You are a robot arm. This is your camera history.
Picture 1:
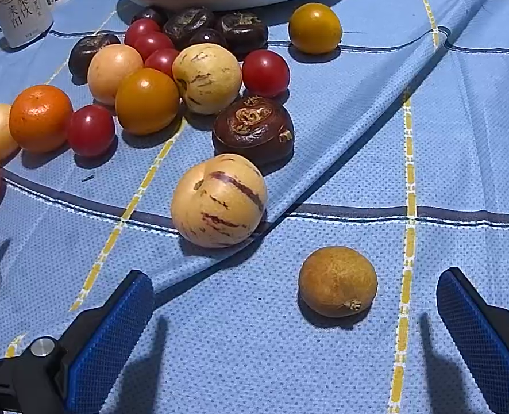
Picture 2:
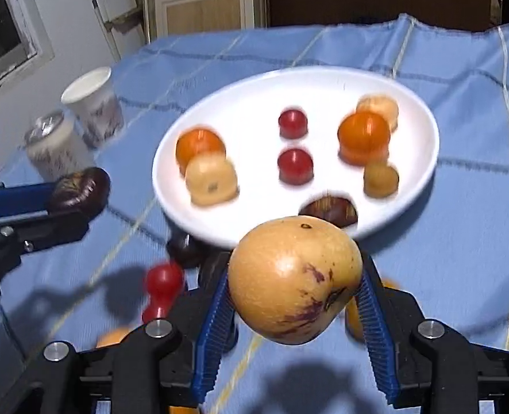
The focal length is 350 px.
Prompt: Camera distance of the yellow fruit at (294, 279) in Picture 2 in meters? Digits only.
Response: 0.092

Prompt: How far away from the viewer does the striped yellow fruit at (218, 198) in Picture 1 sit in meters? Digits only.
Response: 0.129

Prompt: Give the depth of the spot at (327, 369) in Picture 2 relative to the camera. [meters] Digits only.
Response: 0.195

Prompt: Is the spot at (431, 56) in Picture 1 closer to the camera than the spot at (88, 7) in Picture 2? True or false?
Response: true

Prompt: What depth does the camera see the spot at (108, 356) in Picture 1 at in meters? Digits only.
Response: 0.083

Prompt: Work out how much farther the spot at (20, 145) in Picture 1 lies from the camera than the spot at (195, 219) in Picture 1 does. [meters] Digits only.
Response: 0.055

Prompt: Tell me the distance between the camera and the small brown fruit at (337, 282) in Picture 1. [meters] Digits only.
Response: 0.118

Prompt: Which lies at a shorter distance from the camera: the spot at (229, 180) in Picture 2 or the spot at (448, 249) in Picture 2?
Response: spot at (448, 249) in Picture 2

